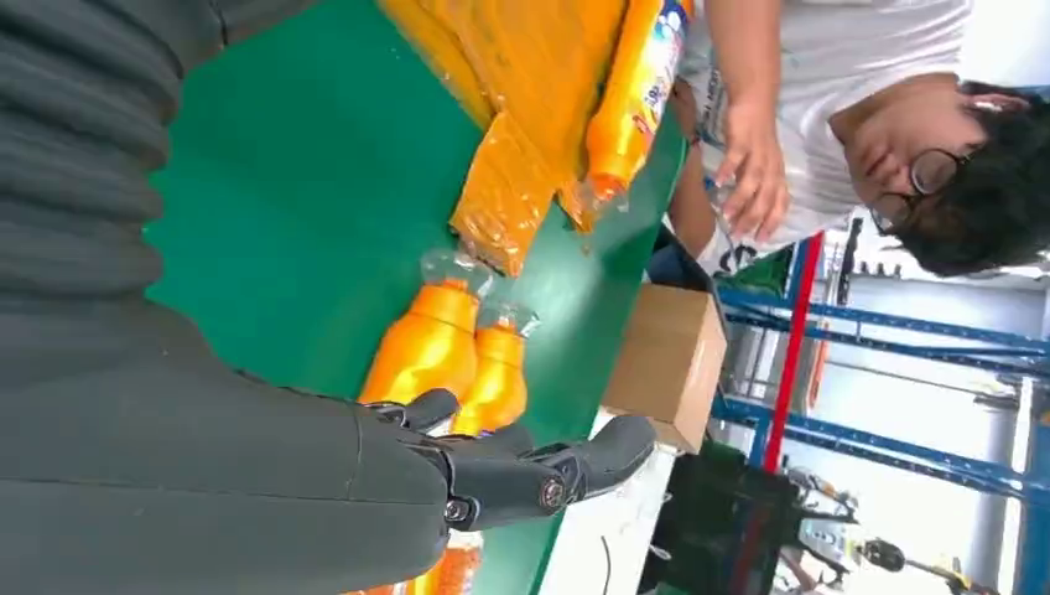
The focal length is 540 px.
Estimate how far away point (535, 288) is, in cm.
59.1
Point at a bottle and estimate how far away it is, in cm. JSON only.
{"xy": [425, 360], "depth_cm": 39.0}
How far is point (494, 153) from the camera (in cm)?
48.1
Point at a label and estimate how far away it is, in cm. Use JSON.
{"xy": [661, 52], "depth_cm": 58.9}
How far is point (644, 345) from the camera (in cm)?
80.2
